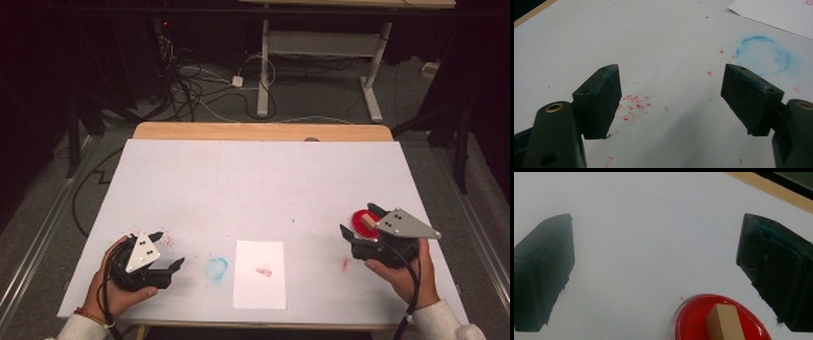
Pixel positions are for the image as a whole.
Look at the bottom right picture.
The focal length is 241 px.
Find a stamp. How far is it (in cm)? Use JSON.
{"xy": [723, 330], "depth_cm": 15.4}
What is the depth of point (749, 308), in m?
0.216
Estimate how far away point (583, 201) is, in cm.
27.8
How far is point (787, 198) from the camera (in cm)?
41.3
